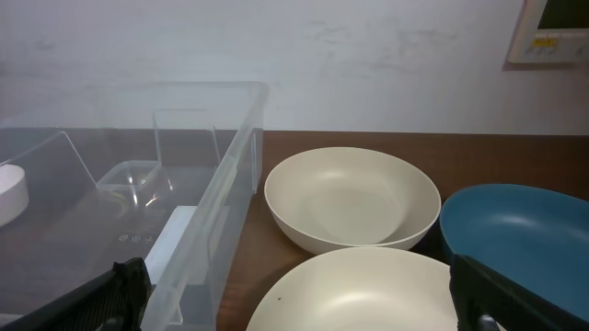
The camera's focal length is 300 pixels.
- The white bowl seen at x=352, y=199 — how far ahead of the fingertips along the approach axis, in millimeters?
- 282 mm
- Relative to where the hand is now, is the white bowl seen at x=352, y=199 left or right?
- Right
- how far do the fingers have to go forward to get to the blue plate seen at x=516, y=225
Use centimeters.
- 21.2 cm
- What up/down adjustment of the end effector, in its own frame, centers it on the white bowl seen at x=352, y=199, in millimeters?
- 142 mm down
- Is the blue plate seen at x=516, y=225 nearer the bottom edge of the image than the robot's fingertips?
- No
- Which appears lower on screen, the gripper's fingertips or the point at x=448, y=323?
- The point at x=448, y=323
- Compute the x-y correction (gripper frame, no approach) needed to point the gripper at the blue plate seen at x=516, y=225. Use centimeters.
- 25.9 cm right, 13.5 cm down
